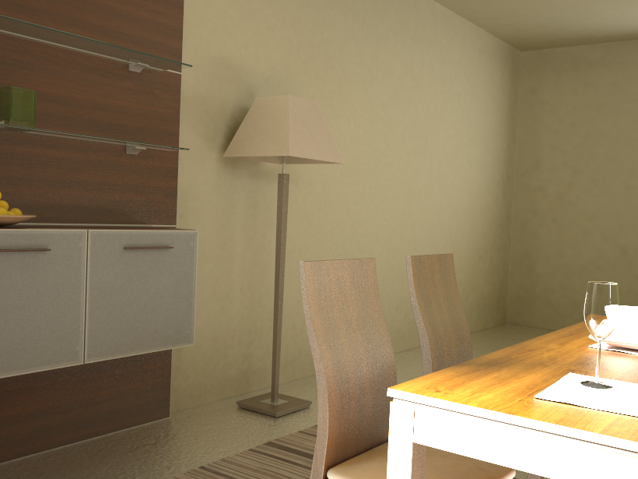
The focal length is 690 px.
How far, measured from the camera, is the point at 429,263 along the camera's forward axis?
8.03ft

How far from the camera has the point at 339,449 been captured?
188 centimetres

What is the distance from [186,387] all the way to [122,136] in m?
1.44

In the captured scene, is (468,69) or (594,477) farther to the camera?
(468,69)

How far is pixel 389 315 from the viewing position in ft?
18.4

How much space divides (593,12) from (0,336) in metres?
5.41

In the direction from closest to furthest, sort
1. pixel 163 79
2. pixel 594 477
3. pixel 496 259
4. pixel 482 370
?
pixel 594 477 < pixel 482 370 < pixel 163 79 < pixel 496 259

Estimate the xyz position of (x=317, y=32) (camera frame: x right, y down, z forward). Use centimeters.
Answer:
(-1, -139, 465)

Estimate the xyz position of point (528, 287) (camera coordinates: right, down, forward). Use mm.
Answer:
(2283, 517, 7433)

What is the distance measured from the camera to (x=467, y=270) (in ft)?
22.1

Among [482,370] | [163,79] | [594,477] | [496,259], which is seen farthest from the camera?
[496,259]

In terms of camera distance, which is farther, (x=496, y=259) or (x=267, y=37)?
(x=496, y=259)

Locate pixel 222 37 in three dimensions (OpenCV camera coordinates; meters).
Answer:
(-0.55, -1.15, 3.97)

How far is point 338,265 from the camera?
6.53ft

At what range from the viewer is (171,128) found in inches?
144

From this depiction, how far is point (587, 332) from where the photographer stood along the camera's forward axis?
2.27 metres

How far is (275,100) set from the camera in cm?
385

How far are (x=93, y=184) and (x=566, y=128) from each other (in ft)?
17.7

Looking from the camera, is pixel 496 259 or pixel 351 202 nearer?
pixel 351 202

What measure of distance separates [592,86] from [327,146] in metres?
4.26

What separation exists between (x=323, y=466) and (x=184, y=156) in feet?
7.73

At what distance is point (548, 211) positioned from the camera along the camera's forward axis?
7297mm

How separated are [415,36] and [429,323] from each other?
3885mm
